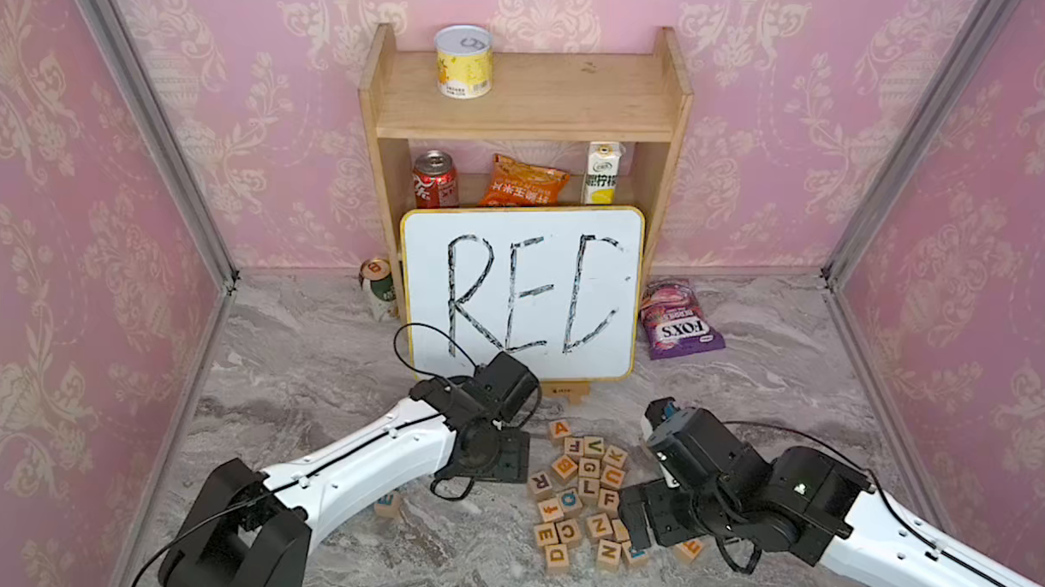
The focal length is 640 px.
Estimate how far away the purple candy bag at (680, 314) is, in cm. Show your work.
Edges: (671, 275), (688, 354)
Physical size ≈ 15.2 cm
Size in pixels = √((688 - 671)² + (354 - 275)²) = 81 px
Depth = focal length · physical size / size in pixels = 640 · 15.2 / 81 = 120.1 cm
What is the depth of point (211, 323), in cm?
122.0
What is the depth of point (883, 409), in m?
1.09
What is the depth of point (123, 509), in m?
0.95
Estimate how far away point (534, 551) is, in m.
0.88
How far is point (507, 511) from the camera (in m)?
0.93
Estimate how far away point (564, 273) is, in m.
0.93
